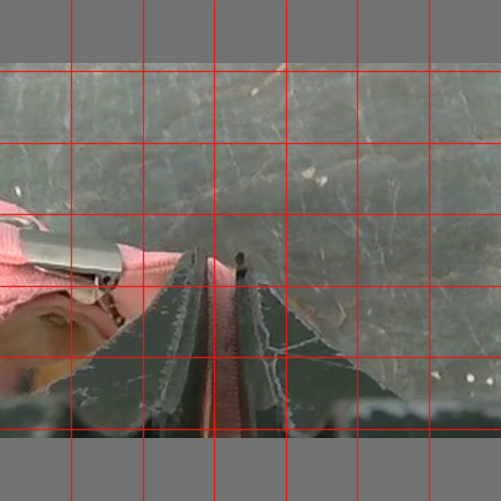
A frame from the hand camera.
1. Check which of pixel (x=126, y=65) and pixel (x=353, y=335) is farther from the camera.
pixel (x=126, y=65)
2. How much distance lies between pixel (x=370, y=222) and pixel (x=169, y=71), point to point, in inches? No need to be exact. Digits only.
5
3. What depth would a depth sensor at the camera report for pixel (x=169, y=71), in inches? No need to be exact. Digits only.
14
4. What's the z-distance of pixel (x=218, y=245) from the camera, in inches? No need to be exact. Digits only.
13
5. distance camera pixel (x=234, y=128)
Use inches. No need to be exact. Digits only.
13
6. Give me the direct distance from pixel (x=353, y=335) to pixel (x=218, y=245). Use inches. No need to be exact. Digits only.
3
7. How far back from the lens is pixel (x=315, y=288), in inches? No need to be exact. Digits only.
12
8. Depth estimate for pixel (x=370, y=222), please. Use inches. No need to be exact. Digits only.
12
